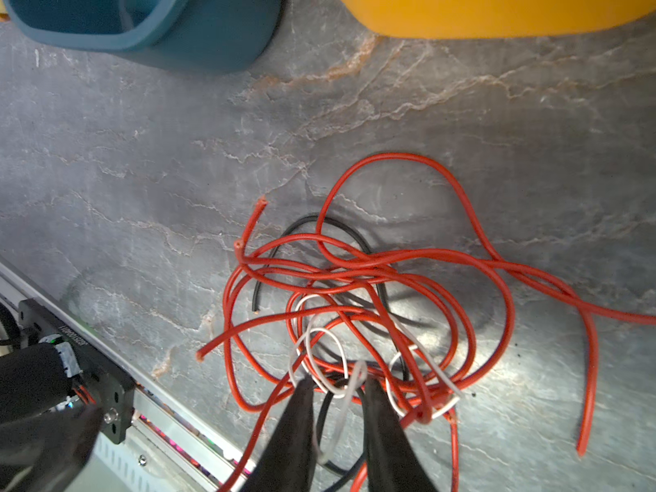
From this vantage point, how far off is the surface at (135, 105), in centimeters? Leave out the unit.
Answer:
22
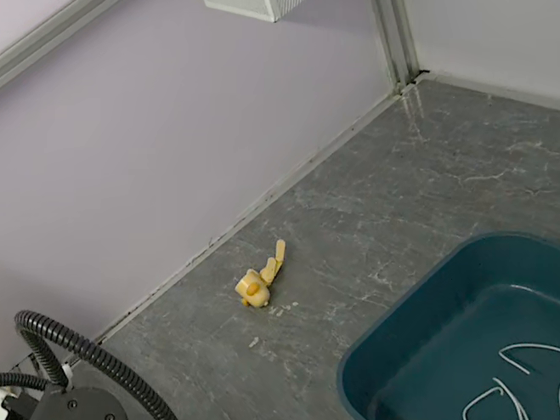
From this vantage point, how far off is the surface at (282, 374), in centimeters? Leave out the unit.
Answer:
70
